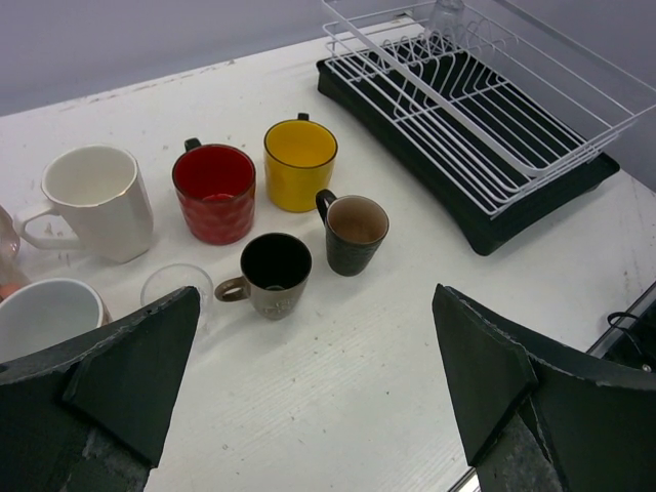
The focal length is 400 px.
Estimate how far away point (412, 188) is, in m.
0.58
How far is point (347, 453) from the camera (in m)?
0.37
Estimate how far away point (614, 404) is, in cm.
5.7
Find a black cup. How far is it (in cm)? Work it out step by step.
Position in the image: (356, 222)
Endpoints: (349, 196), (363, 268)
Size in pixels = √((363 − 349)² + (268 − 196)²) = 73 px
True size ≈ 8.4 cm
Distance = focal length × true size ÷ size in pixels = 400 × 8.4 ÷ 73 = 46.0 cm
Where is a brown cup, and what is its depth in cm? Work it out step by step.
Position in the image: (277, 260)
Endpoints: (253, 306), (280, 233)
Size in pixels = √((280 − 253)² + (306 − 233)²) = 78 px
True size ≈ 7.6 cm
Distance = focal length × true size ÷ size in pixels = 400 × 7.6 ÷ 78 = 39.0 cm
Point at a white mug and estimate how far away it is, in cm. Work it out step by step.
Position in the image: (92, 185)
Endpoints: (79, 248), (97, 145)
Size in pixels = √((97 − 79)² + (248 − 145)²) = 105 px
True size ≈ 10.7 cm
Distance = focal length × true size ÷ size in pixels = 400 × 10.7 ÷ 105 = 40.8 cm
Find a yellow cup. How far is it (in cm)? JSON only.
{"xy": [299, 148], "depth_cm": 52.4}
